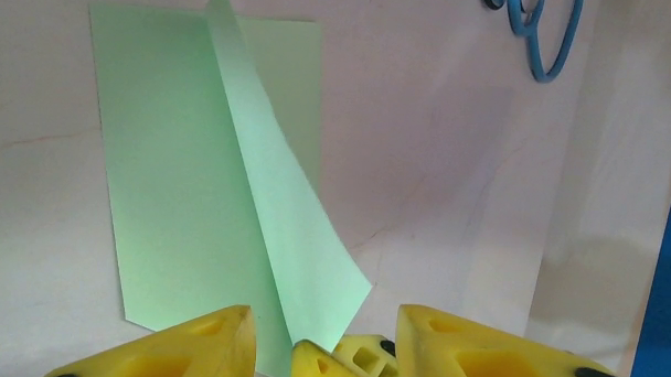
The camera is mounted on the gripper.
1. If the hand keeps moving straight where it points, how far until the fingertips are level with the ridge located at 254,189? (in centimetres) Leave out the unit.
8
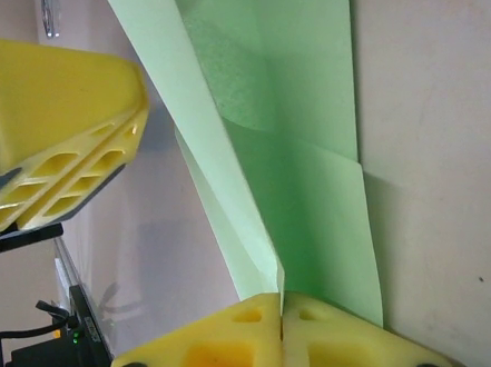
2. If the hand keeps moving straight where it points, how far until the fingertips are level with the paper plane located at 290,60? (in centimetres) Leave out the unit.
2
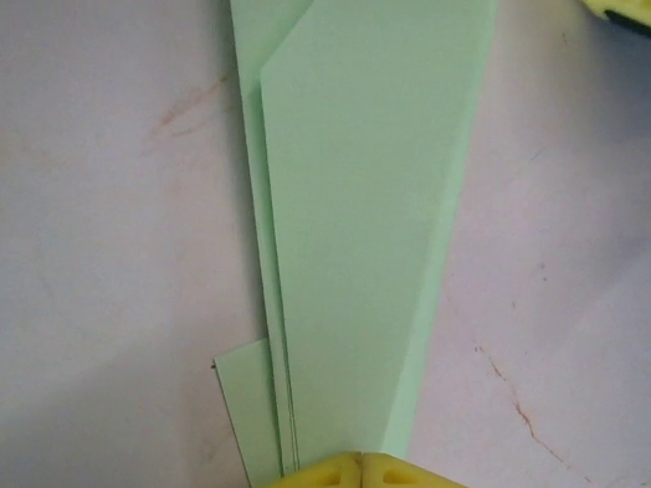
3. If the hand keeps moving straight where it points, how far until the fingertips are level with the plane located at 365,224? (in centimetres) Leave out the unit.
2
